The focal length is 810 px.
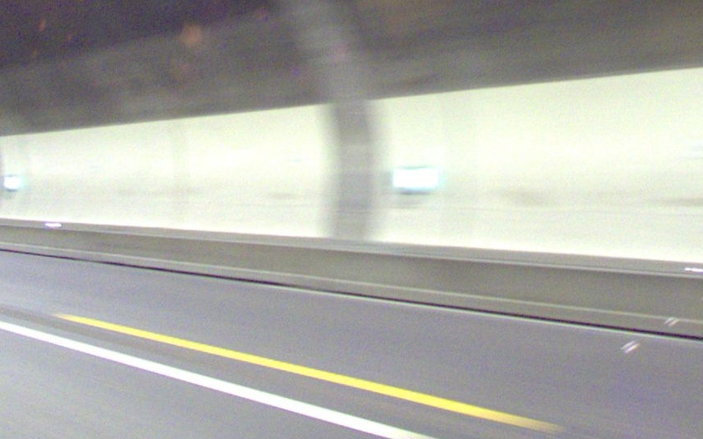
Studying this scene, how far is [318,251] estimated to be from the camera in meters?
10.7

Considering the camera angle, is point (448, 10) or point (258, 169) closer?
point (448, 10)

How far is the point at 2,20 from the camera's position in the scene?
2590cm

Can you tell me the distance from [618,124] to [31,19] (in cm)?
1866

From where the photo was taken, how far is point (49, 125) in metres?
28.5

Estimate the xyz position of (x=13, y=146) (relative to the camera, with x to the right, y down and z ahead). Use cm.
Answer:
(-1234, -265, 3093)

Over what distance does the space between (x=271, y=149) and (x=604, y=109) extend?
913 cm

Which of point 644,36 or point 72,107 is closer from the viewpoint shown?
point 644,36

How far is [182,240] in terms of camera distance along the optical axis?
13067 mm

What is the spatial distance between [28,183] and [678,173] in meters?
24.0

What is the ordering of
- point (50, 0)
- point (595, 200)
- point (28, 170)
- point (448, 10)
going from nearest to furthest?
point (595, 200)
point (448, 10)
point (50, 0)
point (28, 170)

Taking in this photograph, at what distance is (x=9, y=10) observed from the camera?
24992 mm

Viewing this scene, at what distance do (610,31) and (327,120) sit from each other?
292 inches

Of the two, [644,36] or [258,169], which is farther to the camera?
[258,169]

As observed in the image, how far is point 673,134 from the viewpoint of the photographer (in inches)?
495

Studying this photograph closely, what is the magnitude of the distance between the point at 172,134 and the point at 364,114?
7762 mm

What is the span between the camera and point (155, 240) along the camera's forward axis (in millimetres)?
13240

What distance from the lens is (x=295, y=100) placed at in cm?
1913

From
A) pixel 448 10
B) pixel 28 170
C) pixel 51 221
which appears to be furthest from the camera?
pixel 28 170

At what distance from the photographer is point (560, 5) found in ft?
43.6

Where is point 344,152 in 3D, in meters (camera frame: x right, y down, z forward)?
(-0.13, -1.45, 18.13)

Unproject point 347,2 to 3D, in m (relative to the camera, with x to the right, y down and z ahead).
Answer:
(-0.07, -4.30, 16.40)

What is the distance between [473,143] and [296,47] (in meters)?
5.13
